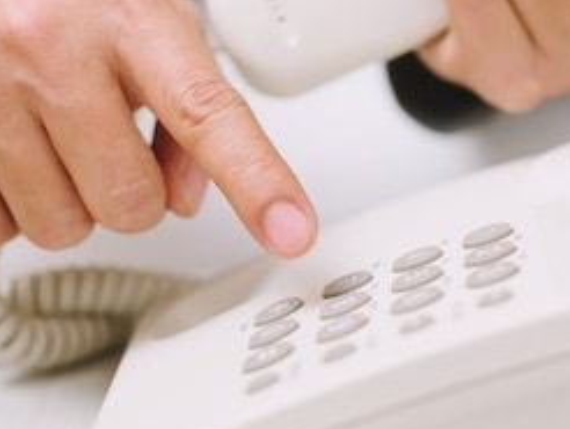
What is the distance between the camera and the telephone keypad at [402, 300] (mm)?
500 mm.
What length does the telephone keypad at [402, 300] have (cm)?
7.5 cm.
